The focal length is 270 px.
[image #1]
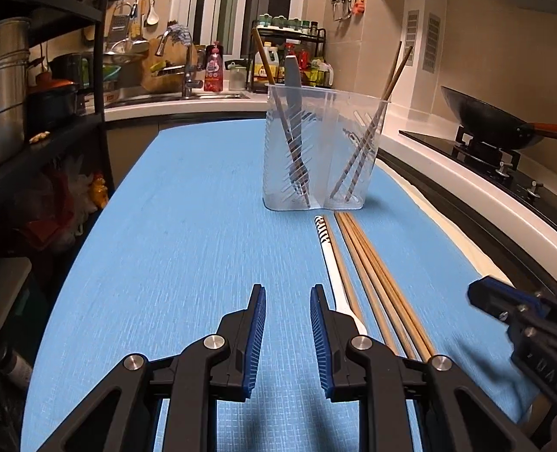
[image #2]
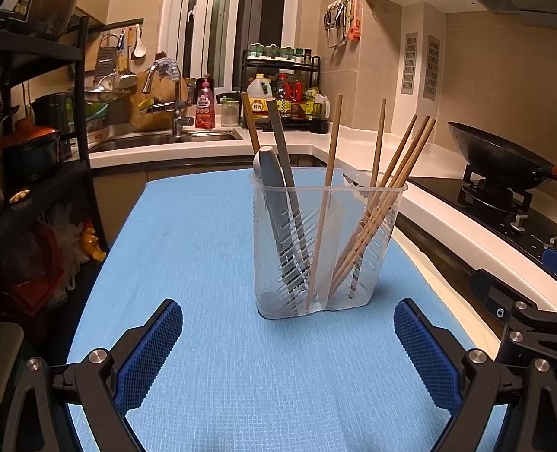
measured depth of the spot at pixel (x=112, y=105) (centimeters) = 103.1
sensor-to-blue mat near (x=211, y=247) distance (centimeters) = 40.3
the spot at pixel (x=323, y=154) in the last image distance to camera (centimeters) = 84.8
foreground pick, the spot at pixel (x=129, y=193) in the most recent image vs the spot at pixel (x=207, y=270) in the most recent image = spot at pixel (x=207, y=270) in the most recent image
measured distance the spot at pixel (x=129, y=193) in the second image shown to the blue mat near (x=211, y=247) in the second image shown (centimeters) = 60.7
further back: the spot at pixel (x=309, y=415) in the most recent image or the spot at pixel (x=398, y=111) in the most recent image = spot at pixel (x=398, y=111) in the most recent image
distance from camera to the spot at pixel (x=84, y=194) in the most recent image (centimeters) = 74.0
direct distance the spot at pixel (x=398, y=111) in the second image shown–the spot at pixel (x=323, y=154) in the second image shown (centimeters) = 50.6
